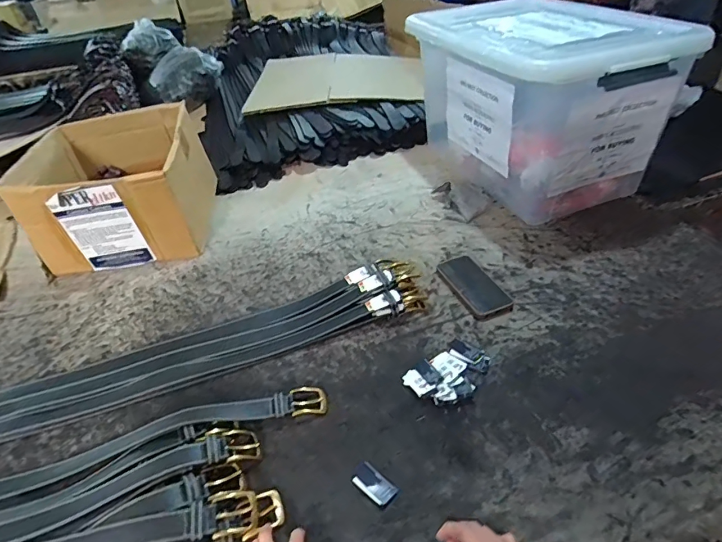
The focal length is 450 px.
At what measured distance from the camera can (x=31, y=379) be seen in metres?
0.792

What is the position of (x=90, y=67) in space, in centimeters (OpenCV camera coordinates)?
(-98.9, -74.5, 161.7)

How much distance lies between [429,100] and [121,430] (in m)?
1.049

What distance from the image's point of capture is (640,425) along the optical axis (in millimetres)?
640

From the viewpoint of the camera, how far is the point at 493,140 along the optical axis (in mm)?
1033

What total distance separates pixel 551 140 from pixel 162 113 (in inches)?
36.30

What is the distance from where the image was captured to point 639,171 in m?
1.083

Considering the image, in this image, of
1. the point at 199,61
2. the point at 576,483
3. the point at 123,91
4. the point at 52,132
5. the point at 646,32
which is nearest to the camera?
the point at 576,483

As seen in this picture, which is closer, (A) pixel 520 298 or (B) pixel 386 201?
(A) pixel 520 298

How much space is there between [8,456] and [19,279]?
508 millimetres

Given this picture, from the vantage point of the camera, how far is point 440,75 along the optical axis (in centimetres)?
111.1

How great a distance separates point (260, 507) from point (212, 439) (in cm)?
11.3

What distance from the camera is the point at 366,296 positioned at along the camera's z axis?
0.831 meters

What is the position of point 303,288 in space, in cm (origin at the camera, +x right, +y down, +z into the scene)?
(-11.8, 3.6, 92.5)

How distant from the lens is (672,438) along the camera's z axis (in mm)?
619

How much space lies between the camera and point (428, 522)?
562mm

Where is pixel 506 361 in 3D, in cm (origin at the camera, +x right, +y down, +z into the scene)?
(24.4, 15.0, 74.6)

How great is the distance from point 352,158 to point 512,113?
53.9 centimetres

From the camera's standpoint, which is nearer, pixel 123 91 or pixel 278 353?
pixel 278 353

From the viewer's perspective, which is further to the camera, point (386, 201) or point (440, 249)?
point (386, 201)

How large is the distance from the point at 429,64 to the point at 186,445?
1011mm

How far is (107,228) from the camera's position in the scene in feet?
3.085

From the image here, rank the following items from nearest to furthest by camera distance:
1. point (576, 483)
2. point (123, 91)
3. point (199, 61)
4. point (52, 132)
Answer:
point (576, 483) < point (52, 132) < point (123, 91) < point (199, 61)
